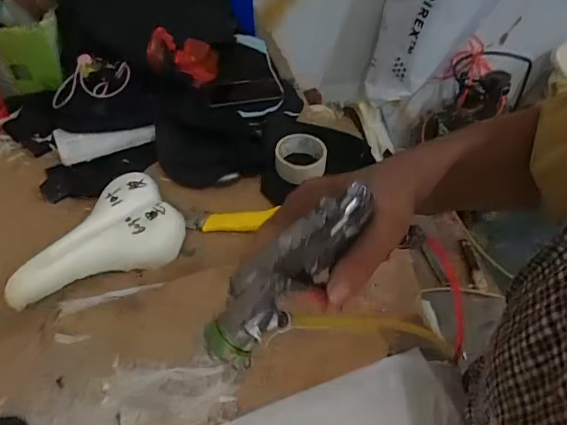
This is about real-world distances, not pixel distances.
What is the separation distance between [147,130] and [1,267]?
1.080 ft

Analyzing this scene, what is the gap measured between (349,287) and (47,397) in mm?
474

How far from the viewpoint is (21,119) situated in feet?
2.73

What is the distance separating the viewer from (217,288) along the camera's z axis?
62.4 centimetres

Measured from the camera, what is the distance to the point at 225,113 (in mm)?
847

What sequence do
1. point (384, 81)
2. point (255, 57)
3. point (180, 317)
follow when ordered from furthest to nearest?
1. point (384, 81)
2. point (255, 57)
3. point (180, 317)

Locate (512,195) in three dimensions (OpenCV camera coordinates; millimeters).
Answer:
(201, -15, 385)

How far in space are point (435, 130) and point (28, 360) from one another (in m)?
1.46

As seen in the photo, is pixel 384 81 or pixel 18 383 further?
pixel 384 81

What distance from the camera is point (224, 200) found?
79.4 centimetres

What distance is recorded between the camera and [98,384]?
21.92 inches

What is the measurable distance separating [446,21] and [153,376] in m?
1.10

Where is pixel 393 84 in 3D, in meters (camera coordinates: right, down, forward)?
(0.325, -0.378, 1.298)

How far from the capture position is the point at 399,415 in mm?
559

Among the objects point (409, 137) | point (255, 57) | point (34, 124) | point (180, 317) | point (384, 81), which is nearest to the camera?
point (180, 317)

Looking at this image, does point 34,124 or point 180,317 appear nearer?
point 180,317

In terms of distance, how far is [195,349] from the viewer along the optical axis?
581 millimetres

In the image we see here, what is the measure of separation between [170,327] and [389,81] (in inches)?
39.03

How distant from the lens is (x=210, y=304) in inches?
24.17

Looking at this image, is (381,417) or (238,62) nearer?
(381,417)

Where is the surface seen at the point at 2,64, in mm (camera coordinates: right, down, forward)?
(-540, -285, 841)

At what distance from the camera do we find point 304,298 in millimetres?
282

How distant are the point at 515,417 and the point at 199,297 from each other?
1.426ft
